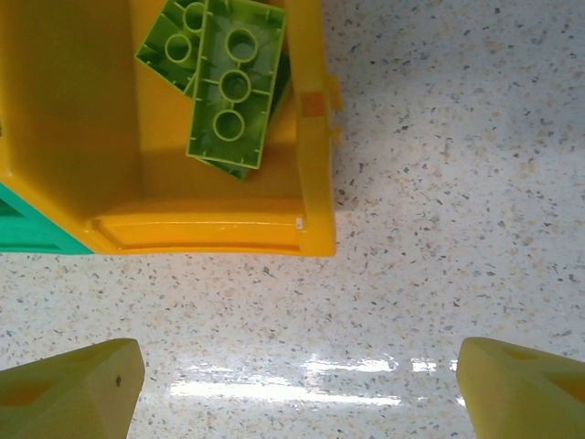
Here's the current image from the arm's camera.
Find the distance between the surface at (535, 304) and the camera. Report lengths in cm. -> 17.1 cm
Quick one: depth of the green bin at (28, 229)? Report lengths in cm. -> 17.2 cm
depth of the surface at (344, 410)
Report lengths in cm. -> 19.8 cm
